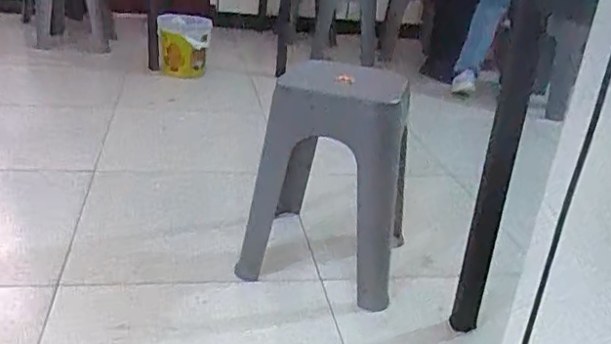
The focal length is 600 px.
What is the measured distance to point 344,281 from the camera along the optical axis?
4.719 ft

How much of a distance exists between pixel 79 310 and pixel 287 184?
1.972ft

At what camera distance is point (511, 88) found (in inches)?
44.52

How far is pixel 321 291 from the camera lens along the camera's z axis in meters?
1.394

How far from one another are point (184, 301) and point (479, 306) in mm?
639

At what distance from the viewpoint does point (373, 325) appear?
51.43 inches

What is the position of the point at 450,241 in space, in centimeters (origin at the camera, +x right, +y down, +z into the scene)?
(40.3, 19.4, 166.3)

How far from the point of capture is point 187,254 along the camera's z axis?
1.511 metres

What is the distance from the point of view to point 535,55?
1.092 m

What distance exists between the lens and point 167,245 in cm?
152.8

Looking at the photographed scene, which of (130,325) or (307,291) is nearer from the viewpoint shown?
(130,325)

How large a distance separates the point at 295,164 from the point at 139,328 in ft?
1.765

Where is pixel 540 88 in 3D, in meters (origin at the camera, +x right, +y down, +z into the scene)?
(0.433, -0.154, 1.102)

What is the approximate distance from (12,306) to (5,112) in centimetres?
124.7

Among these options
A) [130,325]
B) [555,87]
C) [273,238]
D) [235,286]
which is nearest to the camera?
[555,87]

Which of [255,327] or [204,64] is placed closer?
[255,327]

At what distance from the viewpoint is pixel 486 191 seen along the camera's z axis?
3.992ft

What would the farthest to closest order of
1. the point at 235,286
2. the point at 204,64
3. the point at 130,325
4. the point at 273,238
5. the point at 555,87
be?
1. the point at 204,64
2. the point at 273,238
3. the point at 235,286
4. the point at 130,325
5. the point at 555,87

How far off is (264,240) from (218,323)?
0.836 feet

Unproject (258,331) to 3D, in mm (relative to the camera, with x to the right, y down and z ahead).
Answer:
(-97, 328, 1230)

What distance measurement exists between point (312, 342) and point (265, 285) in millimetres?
215

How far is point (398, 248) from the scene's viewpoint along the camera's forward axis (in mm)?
1633

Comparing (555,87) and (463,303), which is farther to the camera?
(463,303)
